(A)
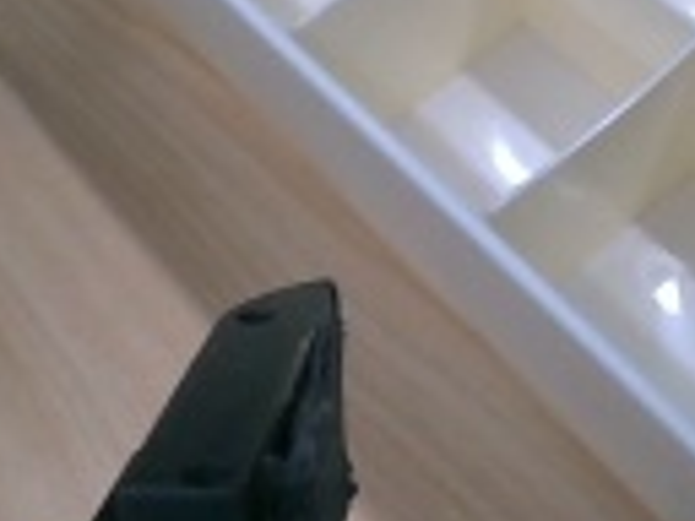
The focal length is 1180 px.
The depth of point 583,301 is 24 cm.
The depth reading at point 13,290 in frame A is 28 cm.
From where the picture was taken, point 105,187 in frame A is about 29 cm away.
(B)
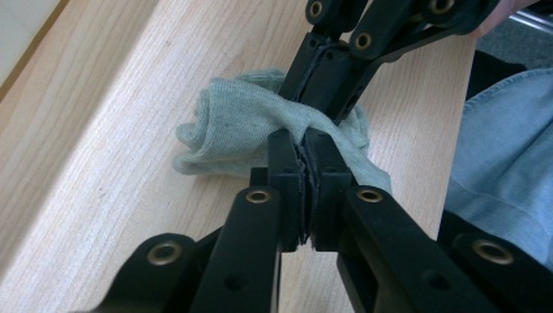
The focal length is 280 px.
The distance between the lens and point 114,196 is 13 cm.
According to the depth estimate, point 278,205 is 7 cm from the camera.
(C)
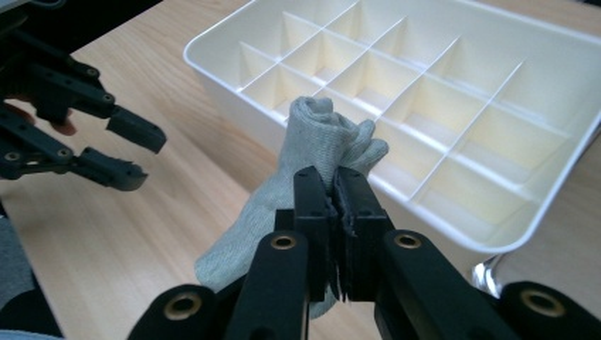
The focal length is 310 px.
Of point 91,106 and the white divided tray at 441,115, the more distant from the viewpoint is the white divided tray at 441,115.
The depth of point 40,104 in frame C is 21 cm.
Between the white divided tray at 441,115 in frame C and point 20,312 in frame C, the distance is 48 cm.
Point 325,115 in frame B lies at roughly 10 cm from the camera.
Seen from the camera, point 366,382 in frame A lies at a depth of 25 cm.
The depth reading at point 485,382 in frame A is 24 cm.
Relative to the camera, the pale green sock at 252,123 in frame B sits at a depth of 9 cm.
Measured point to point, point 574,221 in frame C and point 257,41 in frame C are 32 cm apart.
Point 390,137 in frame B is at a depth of 14 cm.
